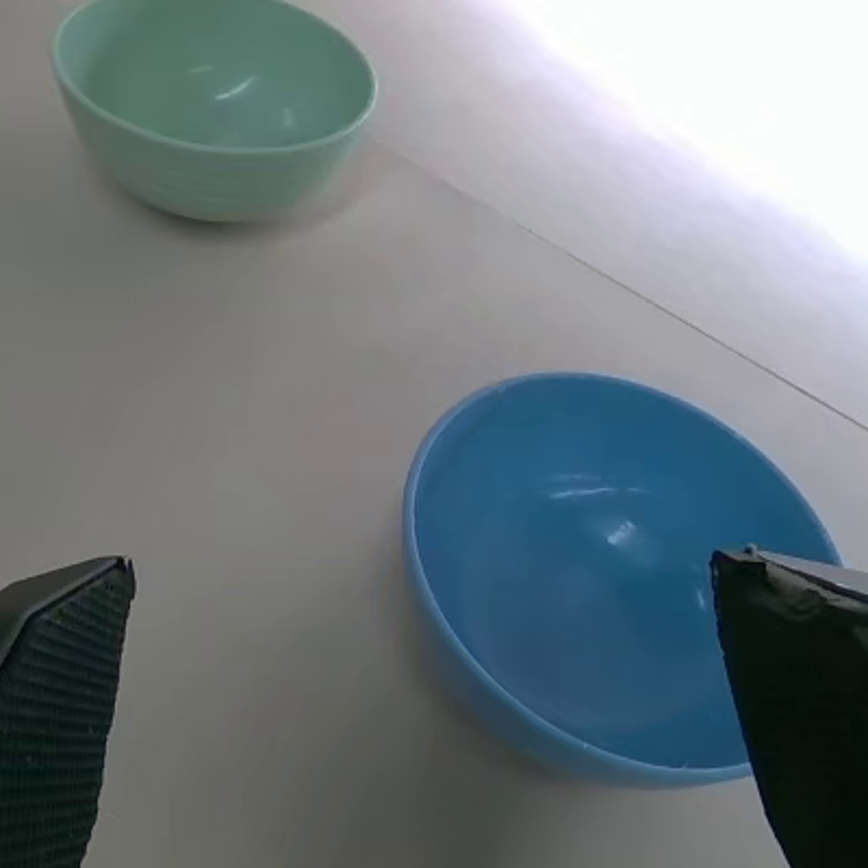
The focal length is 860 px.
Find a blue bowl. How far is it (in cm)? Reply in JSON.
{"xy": [571, 500], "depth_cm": 29.1}
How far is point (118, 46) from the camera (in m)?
0.359
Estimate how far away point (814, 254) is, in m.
0.451
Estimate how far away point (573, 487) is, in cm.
29.1
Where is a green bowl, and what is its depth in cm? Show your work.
Location: (220, 100)
Opposite edges: (66, 103), (374, 103)
Apparent size = 374 - 66 = 308 px
Real size ~ 12.6 cm
Depth = focal length * real size / apparent size = 860 * 12.6 / 308 = 35.2 cm
